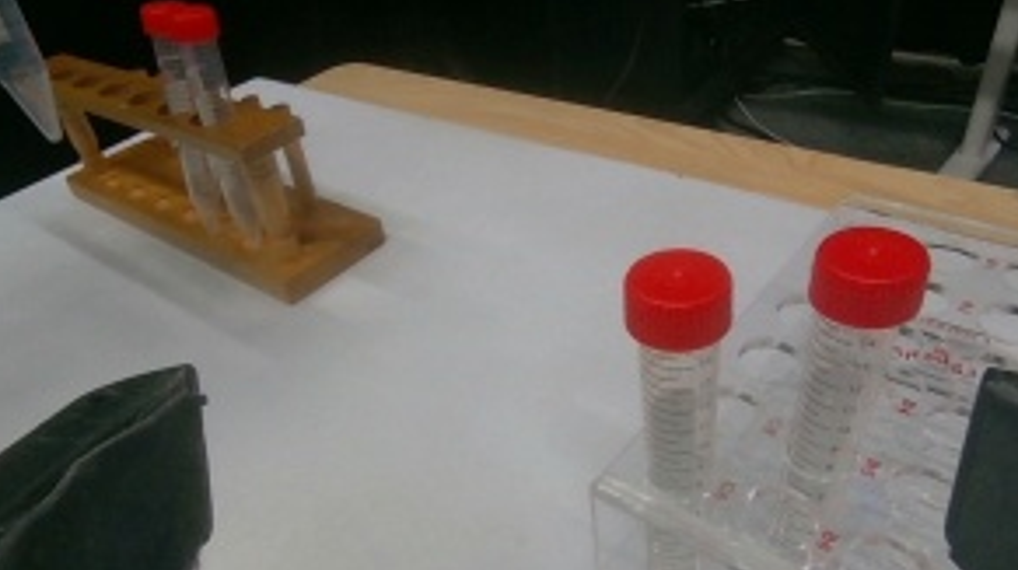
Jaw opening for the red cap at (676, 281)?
1.9 cm
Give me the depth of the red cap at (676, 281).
14.6 cm
